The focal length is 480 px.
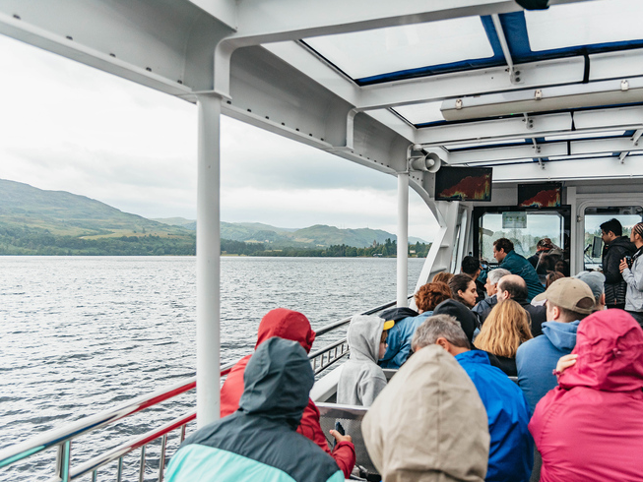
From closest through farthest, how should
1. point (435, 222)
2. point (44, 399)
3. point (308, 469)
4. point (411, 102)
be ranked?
point (308, 469) → point (411, 102) → point (435, 222) → point (44, 399)

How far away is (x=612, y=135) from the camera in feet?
18.5

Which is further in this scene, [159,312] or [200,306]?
[159,312]

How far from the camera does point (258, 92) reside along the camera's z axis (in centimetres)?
325

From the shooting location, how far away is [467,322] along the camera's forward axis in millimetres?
3221

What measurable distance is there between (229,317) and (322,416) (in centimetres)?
4436

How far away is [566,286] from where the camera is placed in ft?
8.59

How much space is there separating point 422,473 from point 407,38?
9.08 feet

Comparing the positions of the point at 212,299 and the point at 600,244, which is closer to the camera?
the point at 212,299

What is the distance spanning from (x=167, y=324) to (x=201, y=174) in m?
52.0

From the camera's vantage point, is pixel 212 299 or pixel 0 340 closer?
pixel 212 299

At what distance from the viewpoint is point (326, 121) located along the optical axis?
4.16m

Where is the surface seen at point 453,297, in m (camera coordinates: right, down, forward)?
(1.25, 0.53, 4.47)

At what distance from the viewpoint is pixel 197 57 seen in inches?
104

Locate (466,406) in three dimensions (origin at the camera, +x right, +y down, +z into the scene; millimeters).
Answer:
(317, 363, 1035)

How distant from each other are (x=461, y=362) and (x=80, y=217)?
83596 mm

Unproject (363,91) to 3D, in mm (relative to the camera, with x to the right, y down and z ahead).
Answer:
(355, -1243, 3980)

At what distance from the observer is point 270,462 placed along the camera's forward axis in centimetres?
139

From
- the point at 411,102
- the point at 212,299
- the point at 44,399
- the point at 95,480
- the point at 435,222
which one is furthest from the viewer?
the point at 44,399

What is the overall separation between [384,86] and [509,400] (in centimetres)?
277

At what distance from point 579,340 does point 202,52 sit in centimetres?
229

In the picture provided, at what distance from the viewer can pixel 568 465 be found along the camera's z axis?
5.33 feet

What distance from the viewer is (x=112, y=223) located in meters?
78.5
